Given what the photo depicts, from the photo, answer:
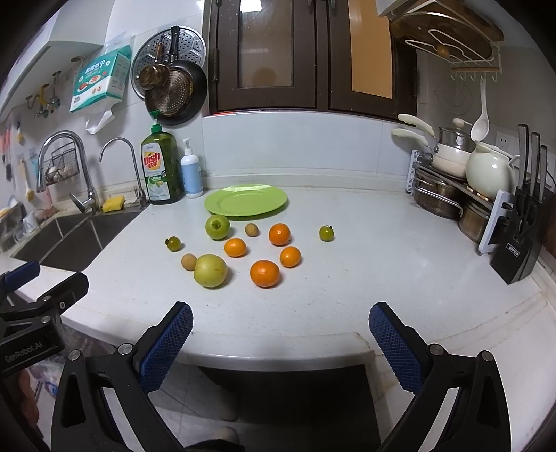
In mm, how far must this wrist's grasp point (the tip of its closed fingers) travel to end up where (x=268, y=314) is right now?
152

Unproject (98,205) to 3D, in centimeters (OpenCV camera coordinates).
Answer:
(-73.9, -13.5, 62.8)

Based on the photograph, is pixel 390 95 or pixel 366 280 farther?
pixel 390 95

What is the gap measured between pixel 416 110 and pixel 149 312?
39.17 inches

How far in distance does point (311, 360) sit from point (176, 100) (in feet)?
2.368

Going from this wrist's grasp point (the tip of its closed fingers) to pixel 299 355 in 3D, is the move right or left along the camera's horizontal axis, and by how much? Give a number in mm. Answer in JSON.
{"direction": "right", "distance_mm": 20}

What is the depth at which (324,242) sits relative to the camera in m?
0.412

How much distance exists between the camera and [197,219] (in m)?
0.499

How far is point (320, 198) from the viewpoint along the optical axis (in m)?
0.611

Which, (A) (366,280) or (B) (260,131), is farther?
(B) (260,131)

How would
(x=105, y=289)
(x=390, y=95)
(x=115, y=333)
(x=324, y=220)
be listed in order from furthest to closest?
(x=390, y=95)
(x=324, y=220)
(x=105, y=289)
(x=115, y=333)

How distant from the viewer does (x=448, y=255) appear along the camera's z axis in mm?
367

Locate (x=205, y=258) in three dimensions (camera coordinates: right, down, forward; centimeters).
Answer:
(-10.8, 2.8, 29.5)

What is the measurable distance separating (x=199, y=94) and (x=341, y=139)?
472mm

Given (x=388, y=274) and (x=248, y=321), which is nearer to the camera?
(x=248, y=321)

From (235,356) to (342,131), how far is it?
0.669 meters

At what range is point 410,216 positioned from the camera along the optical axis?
1.705 ft

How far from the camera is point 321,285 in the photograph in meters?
0.313

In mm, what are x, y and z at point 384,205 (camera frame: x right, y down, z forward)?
(311, -100, 582)

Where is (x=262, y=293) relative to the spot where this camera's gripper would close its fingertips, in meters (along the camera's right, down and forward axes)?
(-0.027, 0.042, 0.171)

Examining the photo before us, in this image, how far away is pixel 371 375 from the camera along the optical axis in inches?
7.69

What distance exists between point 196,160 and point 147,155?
0.517ft

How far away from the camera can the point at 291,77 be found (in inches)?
22.80

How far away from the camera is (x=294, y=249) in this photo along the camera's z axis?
34.6 cm

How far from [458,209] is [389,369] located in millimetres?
567

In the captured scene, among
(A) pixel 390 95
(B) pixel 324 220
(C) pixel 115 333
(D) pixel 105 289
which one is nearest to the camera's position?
(C) pixel 115 333

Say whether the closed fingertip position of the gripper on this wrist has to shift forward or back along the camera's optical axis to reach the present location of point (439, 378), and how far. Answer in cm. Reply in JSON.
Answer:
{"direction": "back", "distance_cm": 8.3}
